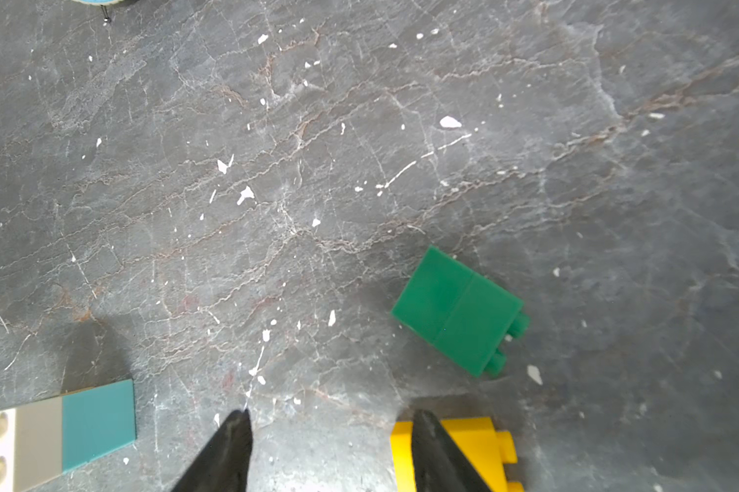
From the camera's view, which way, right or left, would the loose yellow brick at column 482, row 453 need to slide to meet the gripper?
left
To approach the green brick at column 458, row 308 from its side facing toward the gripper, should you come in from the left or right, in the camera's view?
left
